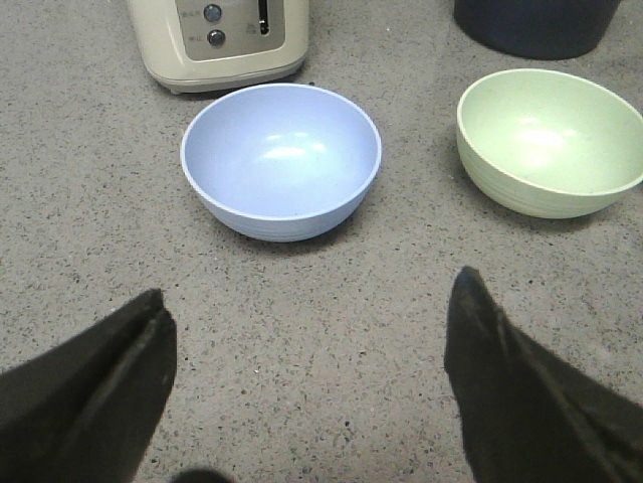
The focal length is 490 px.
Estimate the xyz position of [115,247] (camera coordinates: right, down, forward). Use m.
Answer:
(-0.142, 0.019, 0.339)

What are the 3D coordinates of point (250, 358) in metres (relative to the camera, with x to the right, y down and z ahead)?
(-0.042, 0.082, 0.289)

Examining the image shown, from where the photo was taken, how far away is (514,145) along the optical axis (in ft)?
1.33

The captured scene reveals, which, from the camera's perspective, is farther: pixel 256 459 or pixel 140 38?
pixel 140 38

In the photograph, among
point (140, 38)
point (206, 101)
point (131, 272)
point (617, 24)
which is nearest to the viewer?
point (131, 272)

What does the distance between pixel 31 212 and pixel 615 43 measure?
0.57 m

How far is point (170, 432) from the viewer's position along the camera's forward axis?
26.2 centimetres

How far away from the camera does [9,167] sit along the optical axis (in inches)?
15.20

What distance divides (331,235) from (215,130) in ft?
0.37

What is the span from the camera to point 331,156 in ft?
1.23

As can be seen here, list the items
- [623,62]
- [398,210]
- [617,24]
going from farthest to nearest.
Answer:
[617,24], [623,62], [398,210]

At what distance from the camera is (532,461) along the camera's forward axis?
80mm

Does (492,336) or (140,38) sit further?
(140,38)

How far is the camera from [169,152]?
402 mm

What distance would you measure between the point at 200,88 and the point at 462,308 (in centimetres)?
37.5

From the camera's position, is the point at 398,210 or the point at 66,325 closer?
the point at 66,325

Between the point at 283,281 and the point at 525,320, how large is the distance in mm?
155

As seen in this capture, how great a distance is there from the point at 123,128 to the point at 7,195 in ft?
0.33

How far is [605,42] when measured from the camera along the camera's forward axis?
1.710 ft

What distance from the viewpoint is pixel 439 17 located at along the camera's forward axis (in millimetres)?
549

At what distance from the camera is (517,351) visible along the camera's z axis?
0.282 ft

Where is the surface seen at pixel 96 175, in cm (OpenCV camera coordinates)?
(-17.4, -3.4, 38.2)

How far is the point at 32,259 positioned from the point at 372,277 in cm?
22.7
